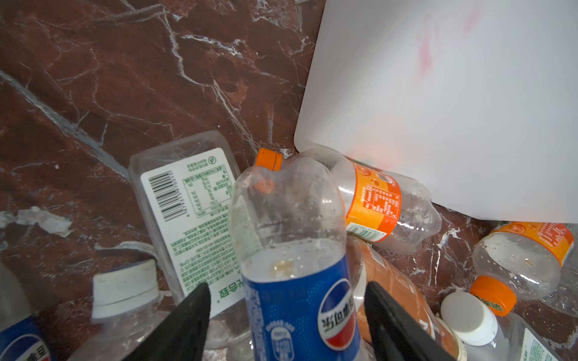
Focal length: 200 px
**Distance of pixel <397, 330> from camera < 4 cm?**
No.

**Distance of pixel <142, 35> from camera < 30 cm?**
Yes.

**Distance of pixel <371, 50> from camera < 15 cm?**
Yes.

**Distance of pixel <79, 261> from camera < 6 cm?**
No.

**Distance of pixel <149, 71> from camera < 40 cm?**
Yes.

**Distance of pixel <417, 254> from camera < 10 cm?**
No.

